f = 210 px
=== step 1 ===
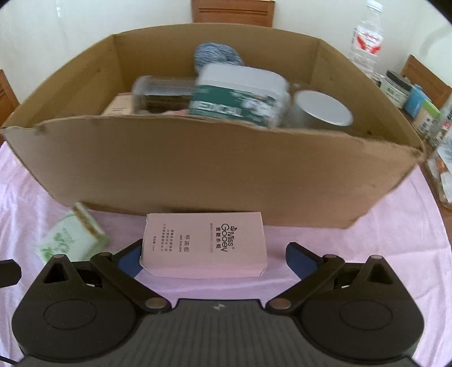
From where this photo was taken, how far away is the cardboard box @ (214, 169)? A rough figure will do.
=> 10 cm
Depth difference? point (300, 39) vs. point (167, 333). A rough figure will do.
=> 16 cm
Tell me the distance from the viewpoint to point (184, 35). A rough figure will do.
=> 21 cm
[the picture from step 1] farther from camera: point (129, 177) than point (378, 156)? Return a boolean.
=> true
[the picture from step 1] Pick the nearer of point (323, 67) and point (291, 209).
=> point (291, 209)
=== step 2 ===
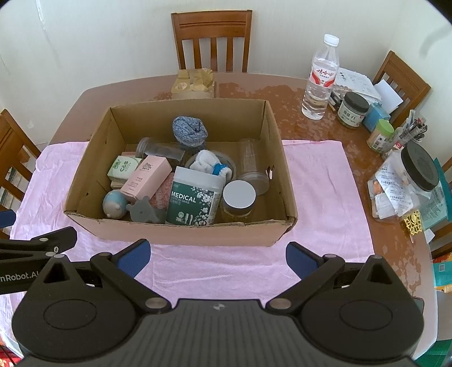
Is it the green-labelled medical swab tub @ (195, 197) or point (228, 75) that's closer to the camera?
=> the green-labelled medical swab tub @ (195, 197)
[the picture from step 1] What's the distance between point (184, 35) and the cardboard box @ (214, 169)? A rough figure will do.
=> 22 cm
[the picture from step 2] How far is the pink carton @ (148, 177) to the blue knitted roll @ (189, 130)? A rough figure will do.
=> 10 cm
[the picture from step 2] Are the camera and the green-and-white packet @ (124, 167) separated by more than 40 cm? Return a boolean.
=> false
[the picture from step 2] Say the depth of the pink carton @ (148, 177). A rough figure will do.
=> 29 cm
